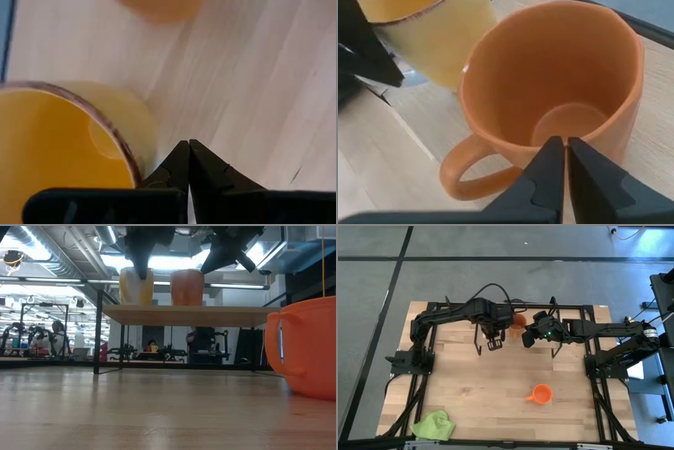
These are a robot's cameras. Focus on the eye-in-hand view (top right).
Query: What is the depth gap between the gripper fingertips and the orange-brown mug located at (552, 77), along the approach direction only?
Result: 9.7 centimeters
